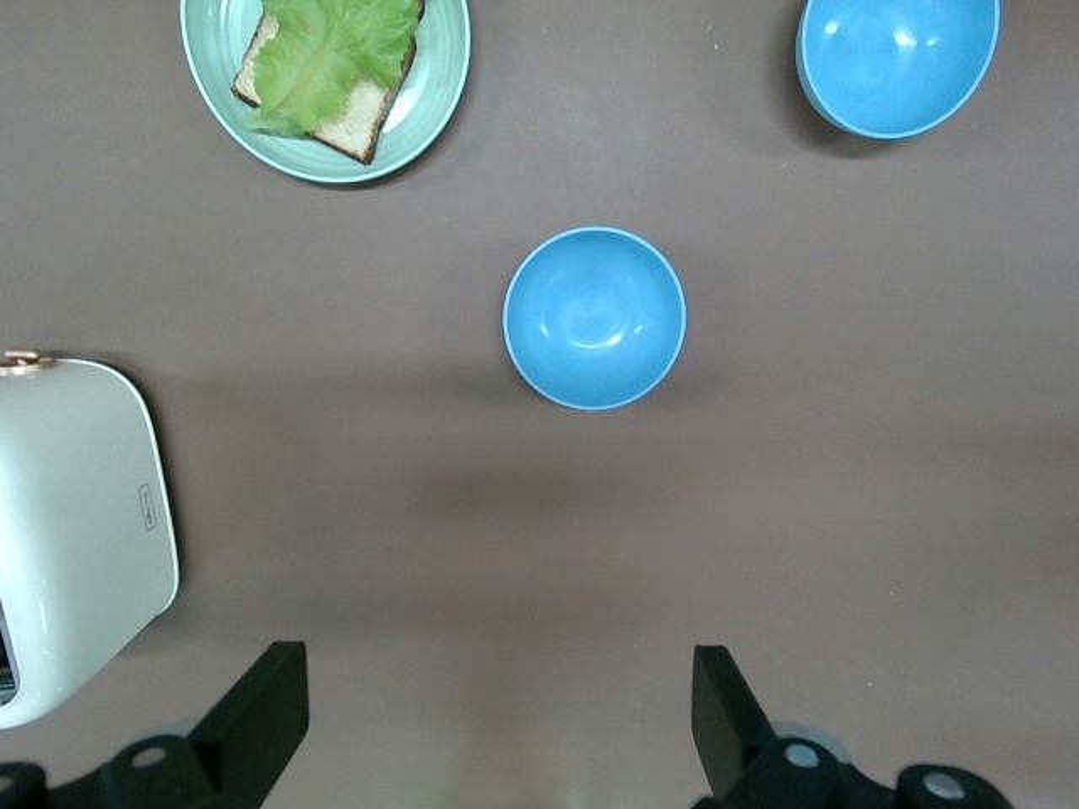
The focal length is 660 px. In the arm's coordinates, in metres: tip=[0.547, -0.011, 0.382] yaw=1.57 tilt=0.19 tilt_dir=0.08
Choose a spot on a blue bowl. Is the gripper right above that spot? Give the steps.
Blue bowl: pixel (594, 316)
Where the gripper would land: (523, 370)
Offset right in the picture ≈ 0.056 m
Offset up in the picture ≈ 0.035 m
Picture right, in the arm's axes = (cos(yaw), sin(yaw)) = (cos(1.57), sin(1.57)) = (0.001, 1.000)
Picture up, in the arm's axes = (-sin(yaw), cos(yaw)) = (-1.000, 0.001)
Move = offset right * picture right + offset up * picture up = 0.056 * (0.001, 1.000) + 0.035 * (-1.000, 0.001) = (-0.035, 0.056) m
Target = tip + move = (0.547, -0.011) + (-0.035, 0.056) = (0.512, 0.045) m
Distance to move = sqrt((-0.035)^2 + 0.056^2) = 0.066 m
Lined up (within 0.02 m)? 0.066 >= 0.02, so no
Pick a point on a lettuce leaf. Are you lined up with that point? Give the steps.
Lettuce leaf: pixel (331, 42)
Where the gripper would land: (523, 370)
Offset right in the picture ≈ -0.127 m
Offset up in the picture ≈ 0.228 m
Picture right, in the arm's axes = (cos(yaw), sin(yaw)) = (cos(1.57), sin(1.57)) = (0.001, 1.000)
Picture up, in the arm's axes = (-sin(yaw), cos(yaw)) = (-1.000, 0.001)
Move = offset right * picture right + offset up * picture up = -0.127 * (0.001, 1.000) + 0.228 * (-1.000, 0.001) = (-0.228, -0.127) m
Target = tip + move = (0.547, -0.011) + (-0.228, -0.127) = (0.319, -0.138) m
Distance to move = sqrt((-0.228)^2 + (-0.127)^2) = 0.261 m
Lined up (within 0.02 m)? 0.261 >= 0.02, so no
